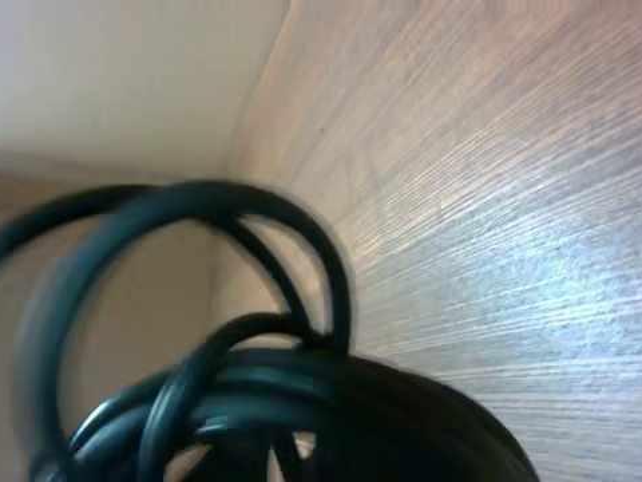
- Distance from camera to the wall at (46,81) minus distance to the spot at (294,63): what is it?
- 14cm.
- From the camera's point of view, which is nearer: the spot at (427,322) or the spot at (106,313)?
- The spot at (427,322).
- Tell me which of the spot at (173,93) and the spot at (44,172) sits nearer to the lens.
- The spot at (173,93).
- How far do you reckon the spot at (611,339) is from the spot at (106,313)?
- 85cm.
- Could you estimate how far the spot at (611,339) is from the camera?
- 16cm.
- Does the spot at (340,20) sit beyond the 25cm mark from the camera? Yes or no?
- Yes.
- How far is the spot at (173,93) located from the wall at (46,81)?
- 19cm.
- How much distance lies between the spot at (44,172) and the spot at (340,20), point to point?
- 72cm.
